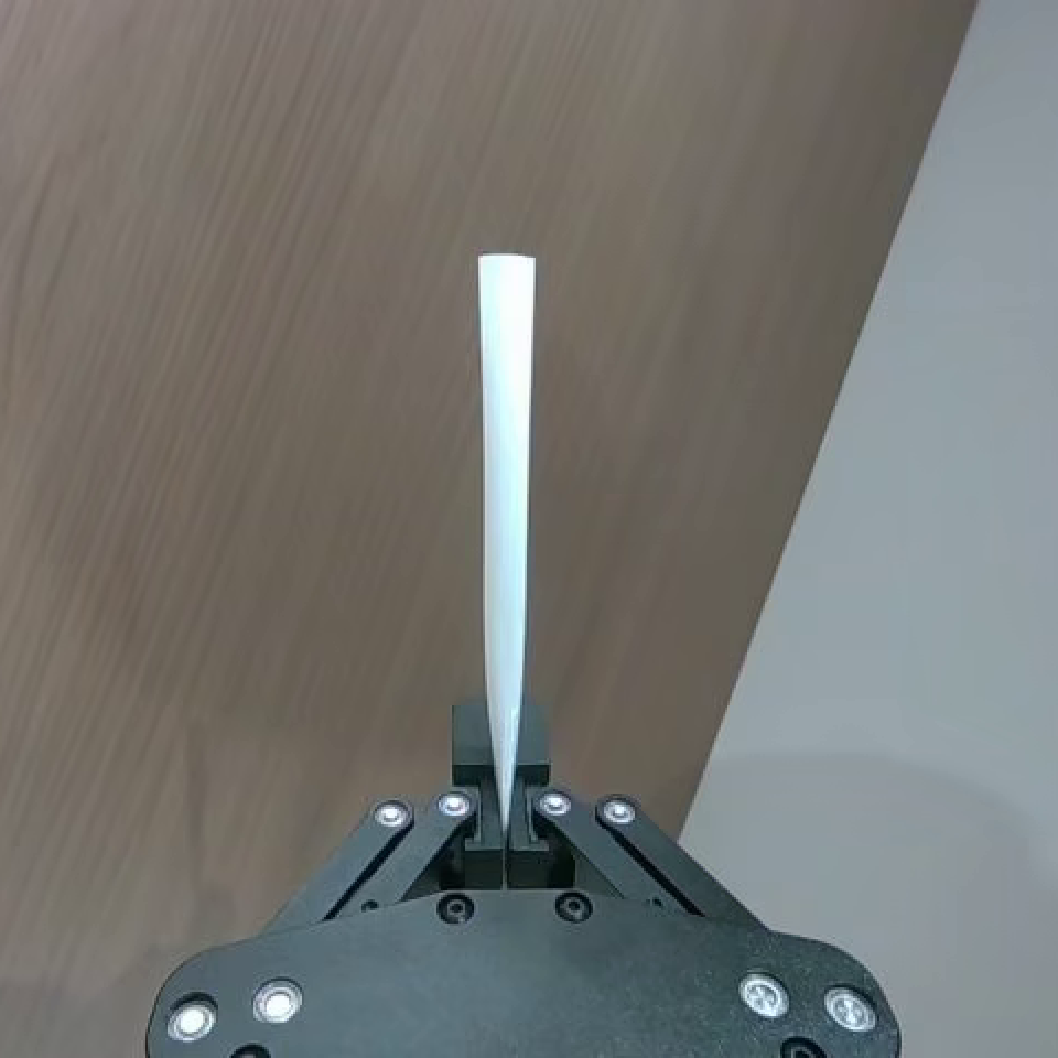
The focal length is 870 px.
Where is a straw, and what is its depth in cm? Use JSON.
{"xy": [510, 508], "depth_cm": 15.4}
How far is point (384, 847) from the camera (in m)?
0.147
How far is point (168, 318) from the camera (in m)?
0.300
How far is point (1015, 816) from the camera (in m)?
0.605
